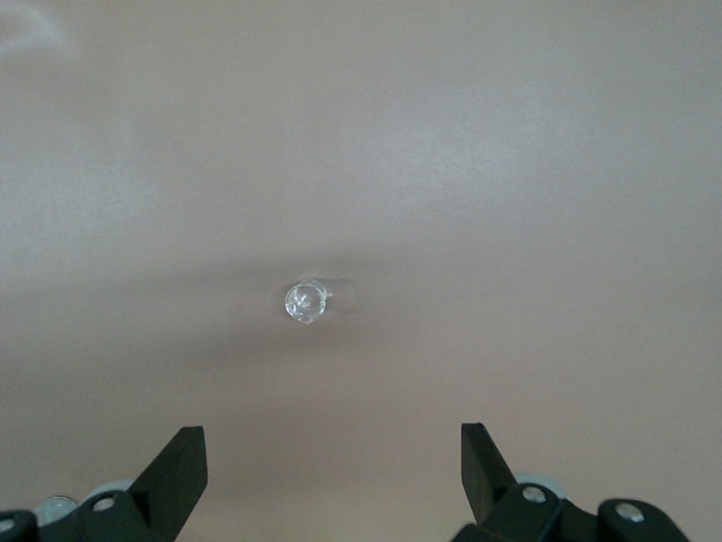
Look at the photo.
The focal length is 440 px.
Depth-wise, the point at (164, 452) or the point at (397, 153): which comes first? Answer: point at (164, 452)
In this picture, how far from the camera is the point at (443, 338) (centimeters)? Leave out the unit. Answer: 61.9
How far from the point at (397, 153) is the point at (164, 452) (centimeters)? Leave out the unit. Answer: 50.8
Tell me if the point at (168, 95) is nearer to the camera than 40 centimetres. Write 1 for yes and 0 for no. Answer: 0
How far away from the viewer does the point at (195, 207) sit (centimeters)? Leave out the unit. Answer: 60.6
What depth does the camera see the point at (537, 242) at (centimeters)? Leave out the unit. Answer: 59.4
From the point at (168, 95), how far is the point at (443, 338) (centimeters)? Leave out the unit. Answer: 50.3
